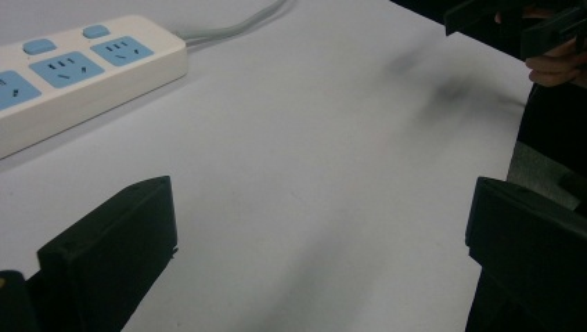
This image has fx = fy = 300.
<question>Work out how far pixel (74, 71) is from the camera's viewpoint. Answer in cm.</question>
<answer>Depth: 20.7 cm.</answer>
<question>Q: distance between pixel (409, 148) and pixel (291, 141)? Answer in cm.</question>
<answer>I get 11.2 cm.</answer>
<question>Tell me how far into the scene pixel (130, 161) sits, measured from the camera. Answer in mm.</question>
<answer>Close to 202 mm.</answer>
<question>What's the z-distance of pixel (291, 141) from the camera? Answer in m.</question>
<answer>Somewhere near 0.249 m.</answer>
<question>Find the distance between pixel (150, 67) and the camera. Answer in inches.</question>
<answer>I'd estimate 9.3 in.</answer>
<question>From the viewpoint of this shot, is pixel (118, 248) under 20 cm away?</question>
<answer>Yep.</answer>
